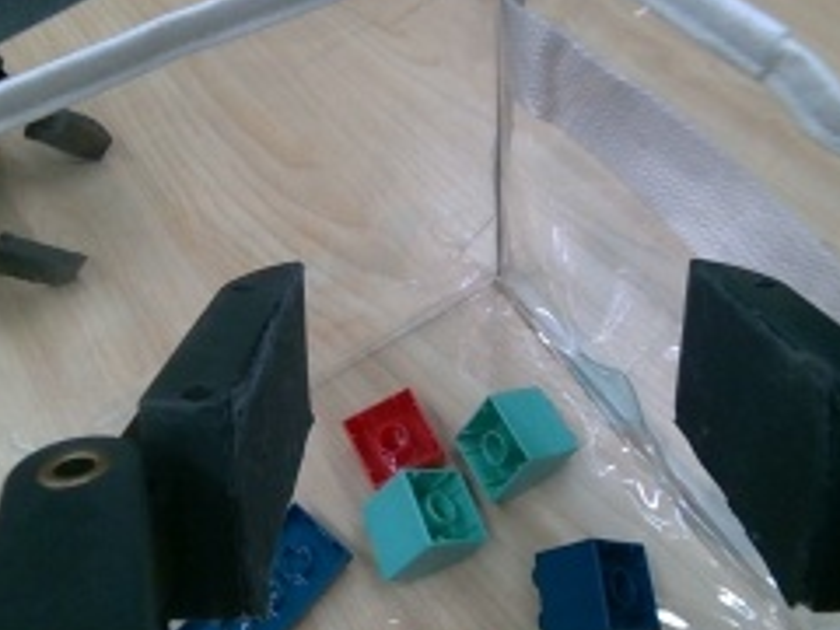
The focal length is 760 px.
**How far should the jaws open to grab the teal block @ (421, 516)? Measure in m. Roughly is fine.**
0.04 meters, roughly.

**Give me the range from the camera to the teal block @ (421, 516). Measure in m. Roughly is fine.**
Maybe 0.28 meters.

